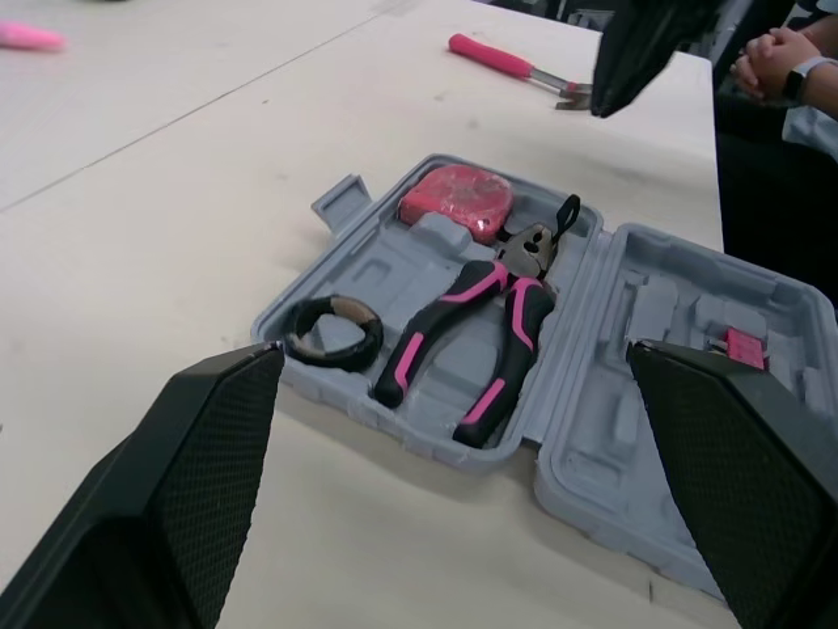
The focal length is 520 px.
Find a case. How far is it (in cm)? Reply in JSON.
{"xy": [633, 282], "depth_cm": 28.4}
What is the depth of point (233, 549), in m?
0.08
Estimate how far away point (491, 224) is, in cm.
29.8
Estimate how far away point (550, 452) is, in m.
0.20
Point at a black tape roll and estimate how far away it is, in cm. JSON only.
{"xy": [356, 357], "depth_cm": 22.1}
